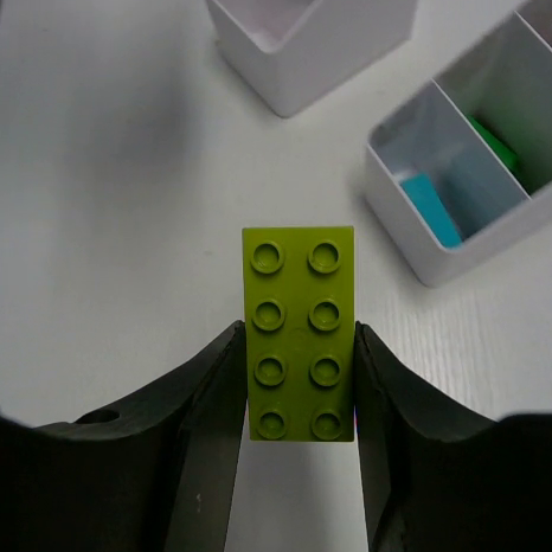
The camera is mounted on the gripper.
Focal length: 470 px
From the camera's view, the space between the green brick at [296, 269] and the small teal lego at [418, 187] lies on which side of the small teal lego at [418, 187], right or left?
Left.
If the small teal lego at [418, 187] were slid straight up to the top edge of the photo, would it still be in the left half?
No.
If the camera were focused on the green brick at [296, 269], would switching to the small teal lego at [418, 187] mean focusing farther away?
Yes.
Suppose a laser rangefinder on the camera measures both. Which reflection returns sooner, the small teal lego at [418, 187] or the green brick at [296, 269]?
The green brick.
